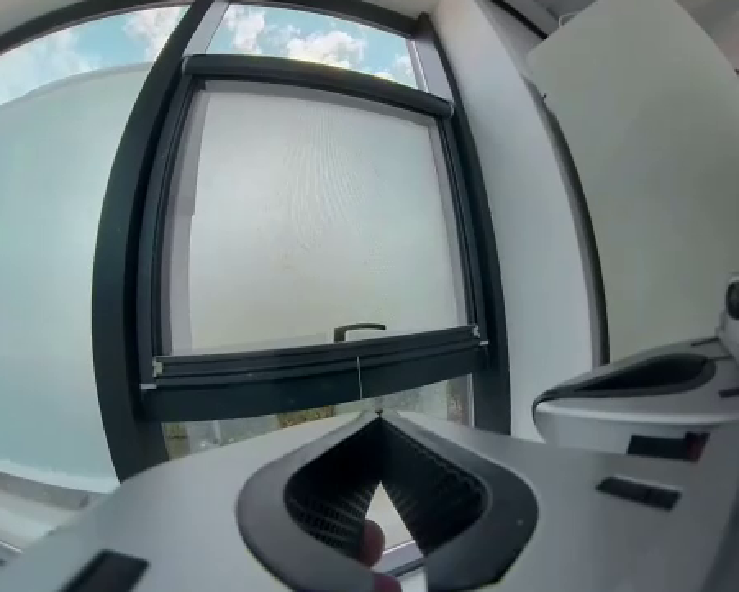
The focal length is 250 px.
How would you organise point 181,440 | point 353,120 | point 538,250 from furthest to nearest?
point 353,120 > point 538,250 > point 181,440

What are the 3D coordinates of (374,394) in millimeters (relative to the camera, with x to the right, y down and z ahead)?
(11, 225, 542)

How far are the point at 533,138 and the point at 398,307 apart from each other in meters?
0.58

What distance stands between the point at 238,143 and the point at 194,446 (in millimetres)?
753

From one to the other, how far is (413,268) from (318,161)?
0.40m

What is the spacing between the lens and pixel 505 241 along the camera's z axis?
643 mm

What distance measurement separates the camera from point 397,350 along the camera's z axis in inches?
22.45

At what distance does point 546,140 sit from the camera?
0.47 metres

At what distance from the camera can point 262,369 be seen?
463 mm

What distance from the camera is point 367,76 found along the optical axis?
1.996 feet

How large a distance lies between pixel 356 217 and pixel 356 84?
40.1 cm

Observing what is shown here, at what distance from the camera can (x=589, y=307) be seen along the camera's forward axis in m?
0.43

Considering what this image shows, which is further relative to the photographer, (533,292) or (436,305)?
(436,305)

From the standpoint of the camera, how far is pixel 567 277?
472 millimetres

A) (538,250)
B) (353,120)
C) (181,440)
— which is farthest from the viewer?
(353,120)

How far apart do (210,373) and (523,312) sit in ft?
2.46

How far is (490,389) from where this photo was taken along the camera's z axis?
664 millimetres

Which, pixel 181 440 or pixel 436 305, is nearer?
pixel 181 440

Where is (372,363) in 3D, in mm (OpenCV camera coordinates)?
(7, 151, 544)

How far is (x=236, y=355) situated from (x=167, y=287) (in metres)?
0.22

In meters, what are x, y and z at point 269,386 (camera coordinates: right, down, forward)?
(-0.202, 0.182, 0.464)

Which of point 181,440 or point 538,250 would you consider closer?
point 181,440

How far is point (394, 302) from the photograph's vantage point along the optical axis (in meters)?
0.66
